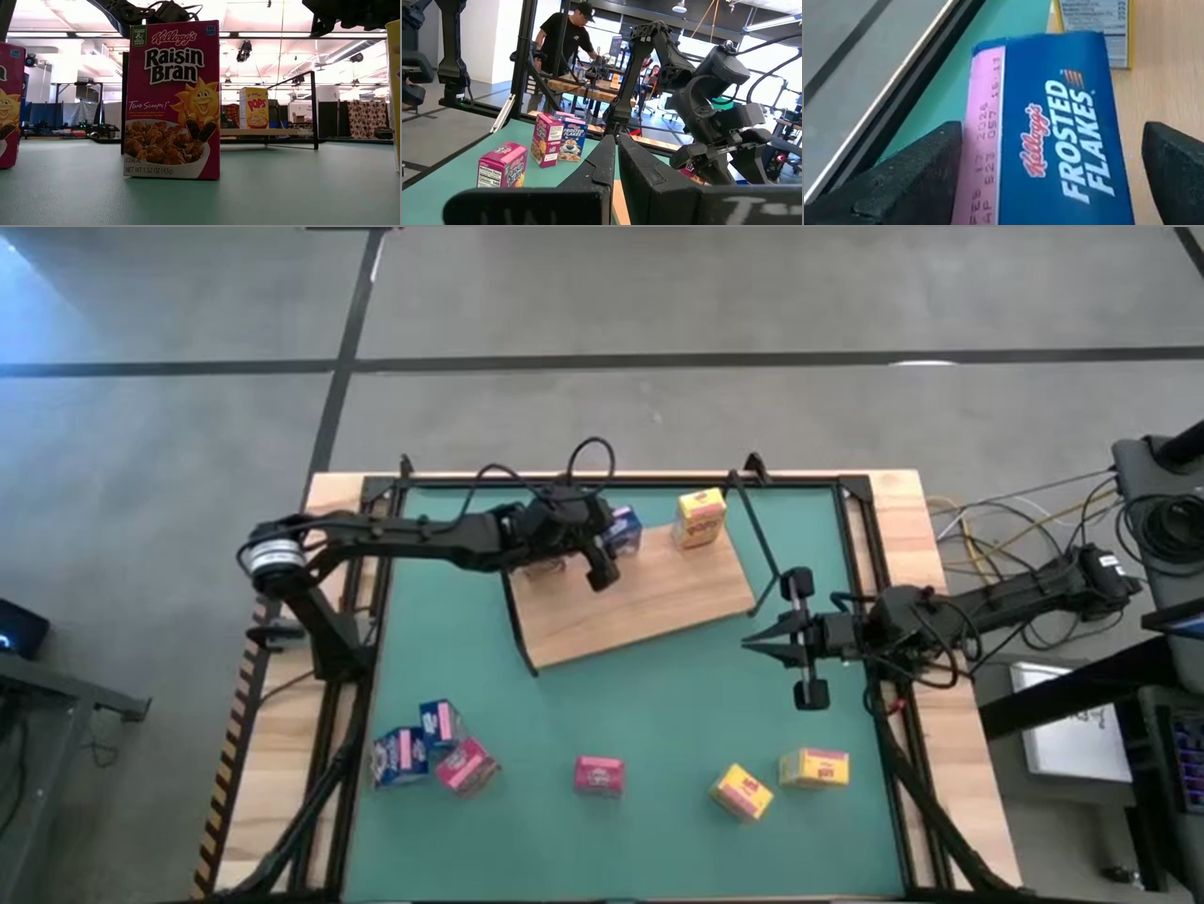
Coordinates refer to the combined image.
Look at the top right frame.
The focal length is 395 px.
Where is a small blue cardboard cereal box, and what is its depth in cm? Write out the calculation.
Pixel: (1044, 169)
Endpoints: (962, 158), (1123, 158)
Apparent size = 1123 - 962 = 161 px
Actual size ≈ 3.9 cm
Distance = focal length · actual size / apparent size = 395 · 3.9 / 161 = 9.6 cm
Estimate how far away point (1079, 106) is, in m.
0.099
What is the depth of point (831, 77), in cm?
161.1
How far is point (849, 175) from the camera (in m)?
0.280
